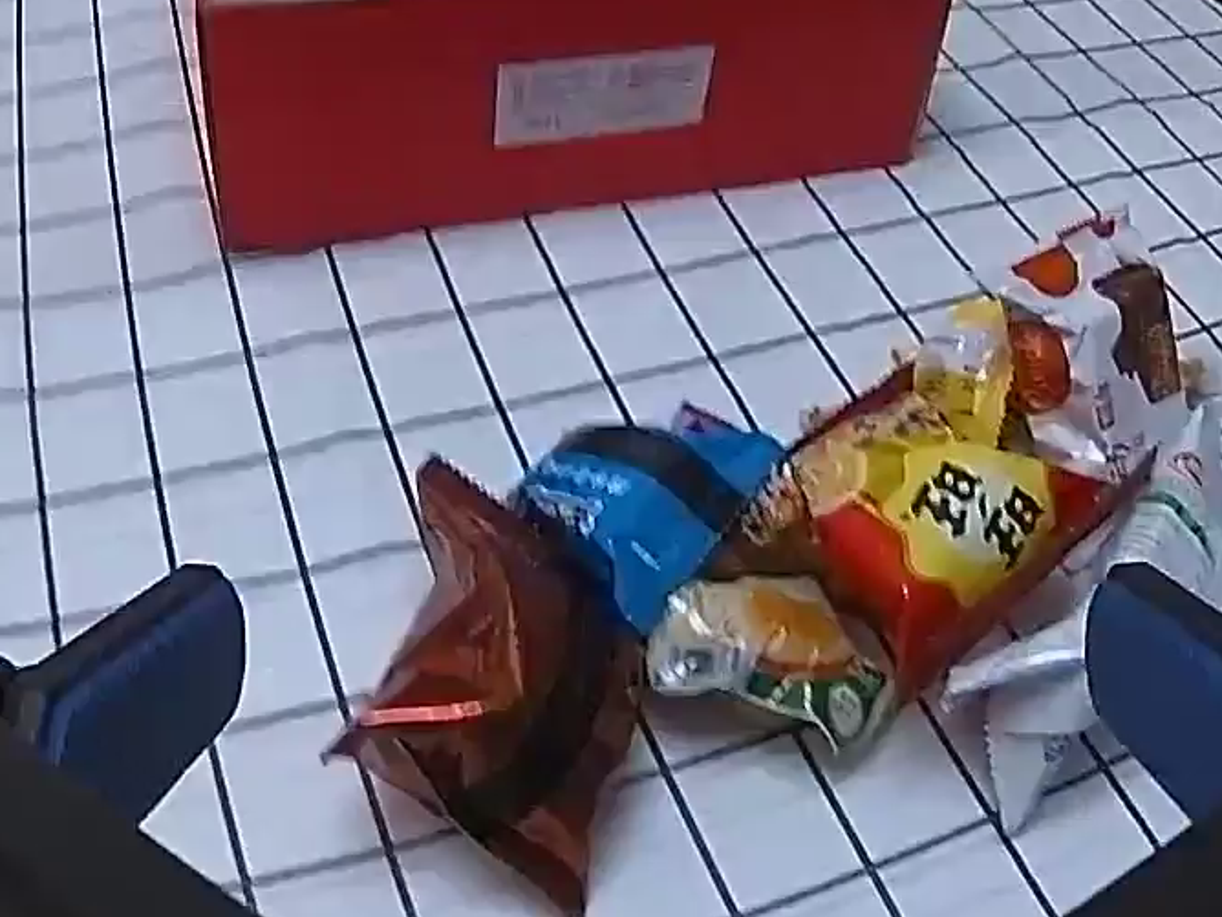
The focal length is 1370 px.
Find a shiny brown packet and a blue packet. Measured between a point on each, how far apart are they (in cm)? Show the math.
Shiny brown packet: at (503, 705), depth ≈ 29.2 cm
Blue packet: at (646, 498), depth ≈ 35.0 cm
Difference across the image ≈ 4.9 cm
Depth difference = 35.0 - 29.2 = 5.8 cm
Straight-line distance = √(difference across the image² + depth difference²) = √(4.9² + 5.8²) = 7.6 cm
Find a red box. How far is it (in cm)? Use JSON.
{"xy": [769, 43], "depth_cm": 48.8}
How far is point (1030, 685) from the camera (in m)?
0.322
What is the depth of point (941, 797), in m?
0.339
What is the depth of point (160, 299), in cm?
45.7
